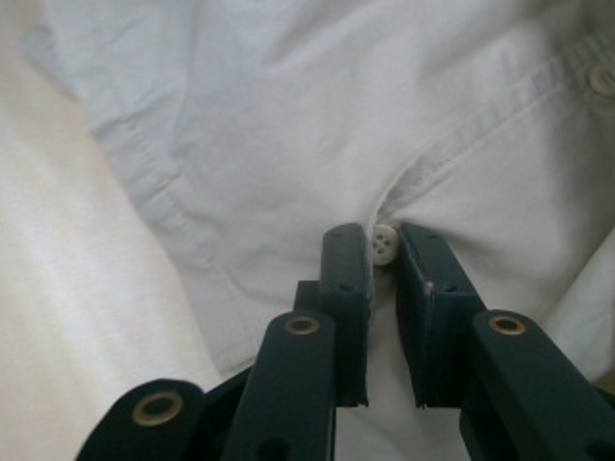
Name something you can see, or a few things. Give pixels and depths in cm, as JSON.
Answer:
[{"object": "white button", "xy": [385, 241], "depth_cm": 10.9}, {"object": "shirt", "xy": [318, 116], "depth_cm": 12.7}]

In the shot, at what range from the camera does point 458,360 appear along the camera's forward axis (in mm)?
74

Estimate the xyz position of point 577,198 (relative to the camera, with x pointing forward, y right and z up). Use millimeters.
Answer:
(116, 79, 9)

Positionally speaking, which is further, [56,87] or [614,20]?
[56,87]

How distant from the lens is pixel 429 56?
0.125 metres

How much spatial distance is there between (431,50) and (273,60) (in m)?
0.049

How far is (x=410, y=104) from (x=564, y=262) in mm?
63

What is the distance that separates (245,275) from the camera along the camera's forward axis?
126 mm

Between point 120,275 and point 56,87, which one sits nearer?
point 120,275

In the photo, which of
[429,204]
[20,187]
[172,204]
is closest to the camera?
[429,204]

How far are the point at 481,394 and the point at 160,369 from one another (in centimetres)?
11.4

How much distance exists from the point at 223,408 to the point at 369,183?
0.076 meters

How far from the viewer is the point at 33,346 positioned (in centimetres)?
15.5

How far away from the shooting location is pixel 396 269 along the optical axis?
104 mm

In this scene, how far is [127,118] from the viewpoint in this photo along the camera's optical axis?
0.484 feet

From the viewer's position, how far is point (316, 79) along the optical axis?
13.0 centimetres

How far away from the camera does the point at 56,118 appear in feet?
0.566

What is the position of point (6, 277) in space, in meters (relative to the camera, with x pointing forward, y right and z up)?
(0.162, -0.111, -0.017)
